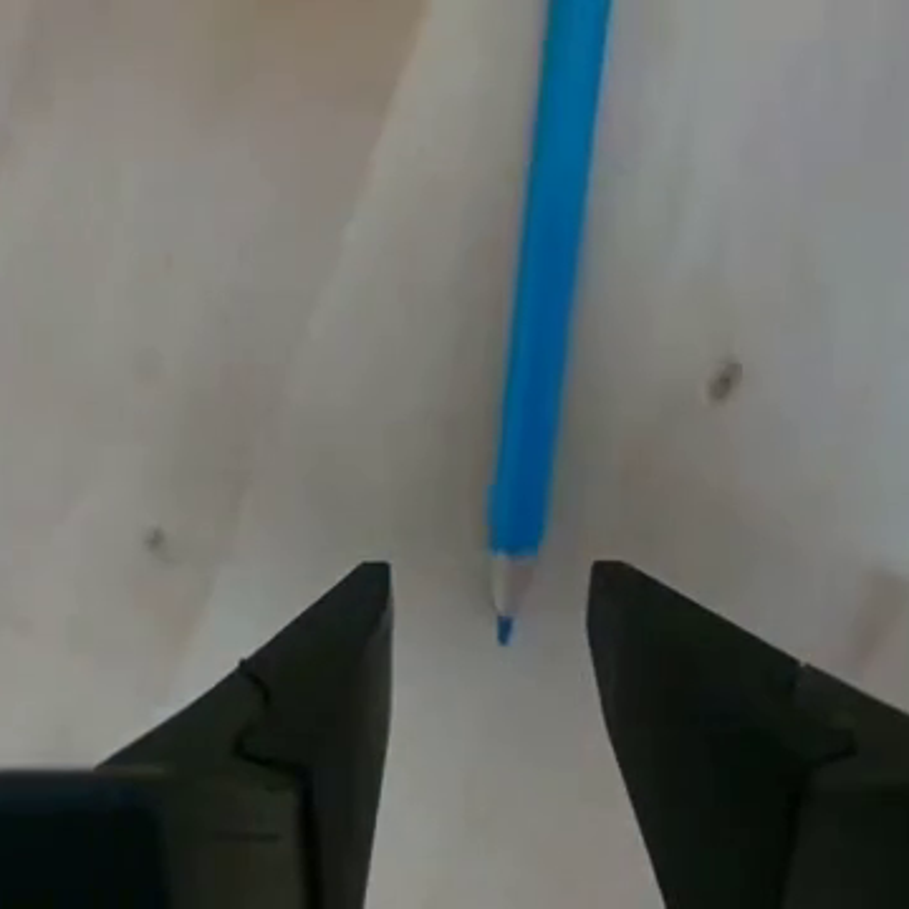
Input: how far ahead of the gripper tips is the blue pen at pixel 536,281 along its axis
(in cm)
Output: Roughly 1.1 cm.
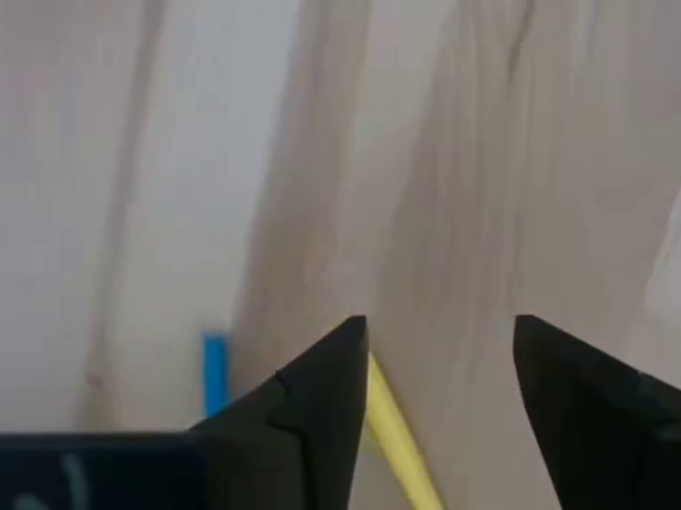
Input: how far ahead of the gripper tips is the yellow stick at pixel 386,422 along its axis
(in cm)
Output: Roughly 3.7 cm.
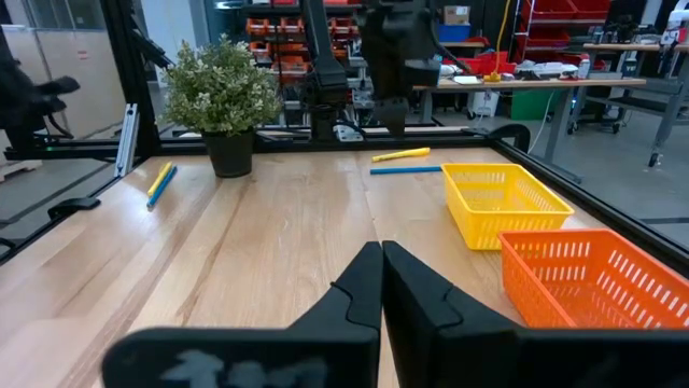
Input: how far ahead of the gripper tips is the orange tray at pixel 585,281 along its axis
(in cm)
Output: Roughly 18.8 cm.
